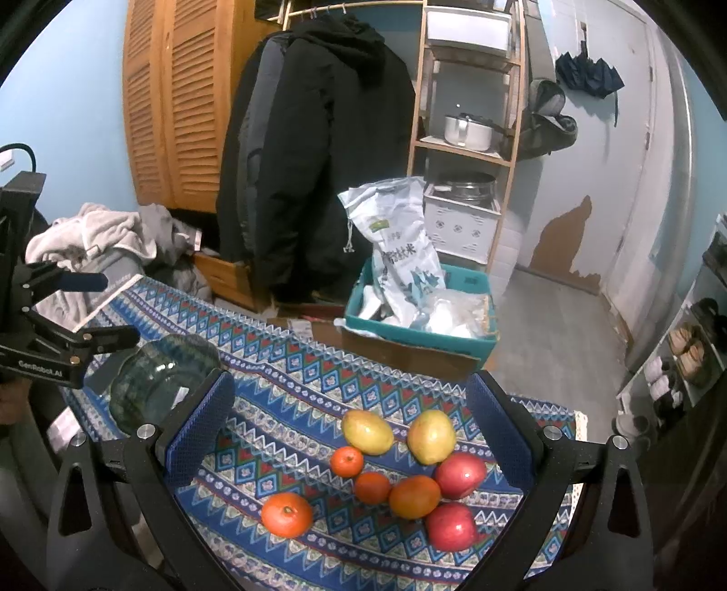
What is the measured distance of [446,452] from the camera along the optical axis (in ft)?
1.054

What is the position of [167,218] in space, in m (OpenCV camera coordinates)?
(-0.714, -0.293, 0.889)

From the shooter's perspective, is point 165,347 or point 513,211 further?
point 513,211

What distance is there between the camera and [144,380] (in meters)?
0.417

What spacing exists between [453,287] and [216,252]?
962 mm

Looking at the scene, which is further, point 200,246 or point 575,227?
point 575,227

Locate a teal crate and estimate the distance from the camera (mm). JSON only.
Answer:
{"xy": [423, 328], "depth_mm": 618}

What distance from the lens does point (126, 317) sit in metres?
0.541

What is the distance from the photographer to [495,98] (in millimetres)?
713

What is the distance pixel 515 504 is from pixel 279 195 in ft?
2.483

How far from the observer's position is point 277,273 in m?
0.742

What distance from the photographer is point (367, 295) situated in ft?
2.357

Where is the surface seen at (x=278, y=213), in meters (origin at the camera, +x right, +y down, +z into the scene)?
(-0.175, -0.193, 0.640)

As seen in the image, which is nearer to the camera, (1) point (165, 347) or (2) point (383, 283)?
(1) point (165, 347)

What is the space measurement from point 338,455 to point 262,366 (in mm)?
202

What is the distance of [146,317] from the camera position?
0.554 metres

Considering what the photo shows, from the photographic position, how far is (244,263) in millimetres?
973

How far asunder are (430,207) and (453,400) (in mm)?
520
